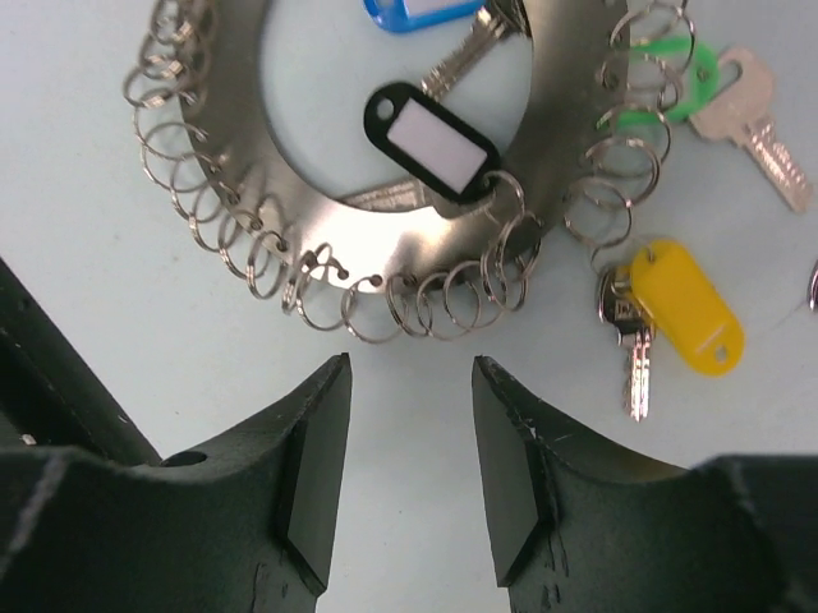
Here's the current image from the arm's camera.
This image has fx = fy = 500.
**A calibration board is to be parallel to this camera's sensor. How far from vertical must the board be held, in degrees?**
77°

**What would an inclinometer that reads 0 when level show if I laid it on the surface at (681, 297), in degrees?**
8°

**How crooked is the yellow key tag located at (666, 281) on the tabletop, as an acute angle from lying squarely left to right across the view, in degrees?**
51°

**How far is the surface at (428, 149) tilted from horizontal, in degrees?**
3°

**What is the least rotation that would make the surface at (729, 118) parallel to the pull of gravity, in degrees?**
88°

